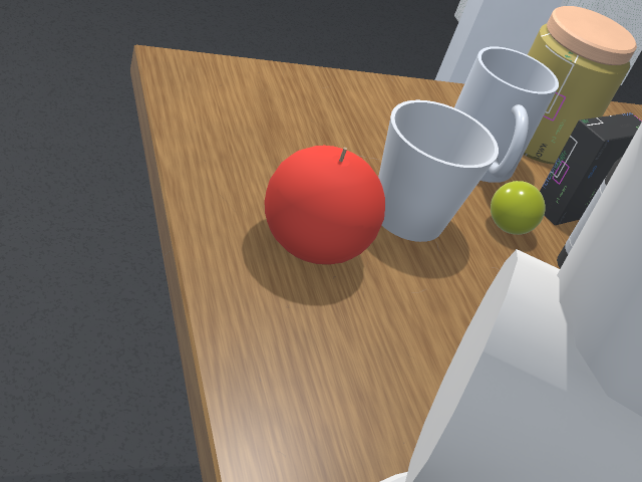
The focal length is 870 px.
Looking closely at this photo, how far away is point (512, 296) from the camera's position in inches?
11.85

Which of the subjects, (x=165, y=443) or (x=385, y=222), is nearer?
(x=385, y=222)

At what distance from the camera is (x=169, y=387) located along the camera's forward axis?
1443 millimetres

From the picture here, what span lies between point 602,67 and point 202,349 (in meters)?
0.437

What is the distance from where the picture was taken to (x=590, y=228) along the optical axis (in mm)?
304

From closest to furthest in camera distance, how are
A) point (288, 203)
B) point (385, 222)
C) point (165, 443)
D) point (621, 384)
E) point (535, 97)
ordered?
1. point (621, 384)
2. point (288, 203)
3. point (385, 222)
4. point (535, 97)
5. point (165, 443)

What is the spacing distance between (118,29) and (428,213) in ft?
5.979

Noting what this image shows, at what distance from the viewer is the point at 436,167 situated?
0.603 metres

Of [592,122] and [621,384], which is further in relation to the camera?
[592,122]

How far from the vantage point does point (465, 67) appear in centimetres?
236.1

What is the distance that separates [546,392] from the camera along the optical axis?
288 millimetres

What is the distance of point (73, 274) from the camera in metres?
1.574

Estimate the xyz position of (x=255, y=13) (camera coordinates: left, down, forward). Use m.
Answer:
(0.194, -0.669, 2.558)

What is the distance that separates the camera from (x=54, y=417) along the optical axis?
1339mm

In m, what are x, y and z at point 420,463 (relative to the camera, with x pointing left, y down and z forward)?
(-0.037, 0.081, 0.318)

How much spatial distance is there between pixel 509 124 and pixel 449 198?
4.99 inches

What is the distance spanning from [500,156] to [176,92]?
277mm
